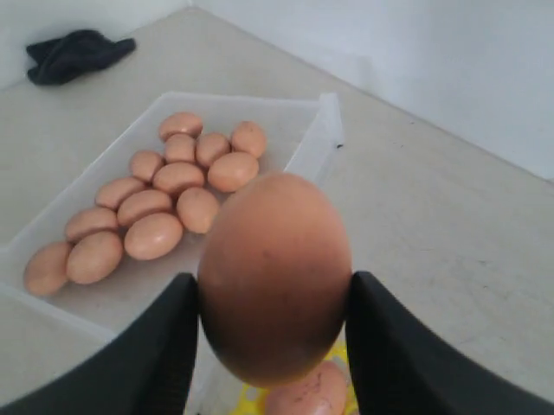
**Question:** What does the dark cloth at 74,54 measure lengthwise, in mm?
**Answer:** Around 202 millimetres long.

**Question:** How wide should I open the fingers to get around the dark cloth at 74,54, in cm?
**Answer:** Approximately 8.2 centimetres.

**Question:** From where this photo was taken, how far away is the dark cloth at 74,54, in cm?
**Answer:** Somewhere near 77.7 centimetres.

